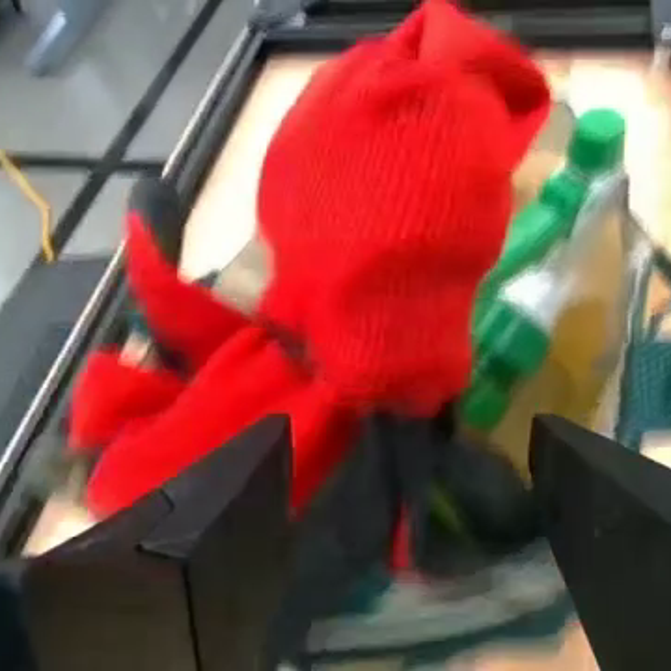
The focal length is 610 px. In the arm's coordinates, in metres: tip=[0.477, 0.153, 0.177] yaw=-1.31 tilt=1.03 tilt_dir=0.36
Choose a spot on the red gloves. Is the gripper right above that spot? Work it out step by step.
Red gloves: pixel (394, 245)
Spot straight below the gripper: (421, 468)
Offset right in the image ~ -0.001 m
Offset up in the image ~ 0.025 m
Image right, in the arm's axes = (cos(yaw), sin(yaw)) = (cos(-1.31), sin(-1.31)) = (0.258, -0.966)
Image up, in the arm's axes = (-sin(yaw), cos(yaw)) = (0.966, 0.258)
Move = offset right * image right + offset up * image up = -0.001 * (0.258, -0.966) + 0.025 * (0.966, 0.258) = (0.024, 0.007) m
Target = tip + move = (0.477, 0.153) + (0.024, 0.007) = (0.501, 0.160) m
Length of the move = sqrt(0.024**2 + 0.007**2) = 0.025 m
Lined up (within 0.02 m)? 0.025 >= 0.02, so no
